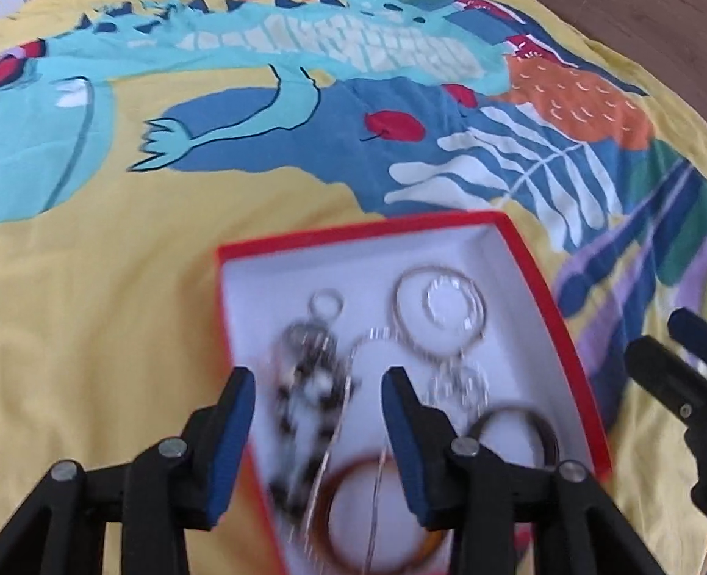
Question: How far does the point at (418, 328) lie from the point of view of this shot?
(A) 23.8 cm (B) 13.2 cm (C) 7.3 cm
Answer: (A)

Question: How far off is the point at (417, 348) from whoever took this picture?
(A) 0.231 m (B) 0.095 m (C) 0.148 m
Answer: (A)

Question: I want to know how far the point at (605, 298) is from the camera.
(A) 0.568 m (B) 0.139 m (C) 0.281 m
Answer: (C)

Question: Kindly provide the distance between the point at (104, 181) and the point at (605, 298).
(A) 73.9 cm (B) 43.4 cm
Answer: (B)

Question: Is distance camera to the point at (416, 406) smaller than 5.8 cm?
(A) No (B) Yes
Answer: (A)

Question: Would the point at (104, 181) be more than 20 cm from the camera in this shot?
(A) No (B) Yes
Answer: (B)

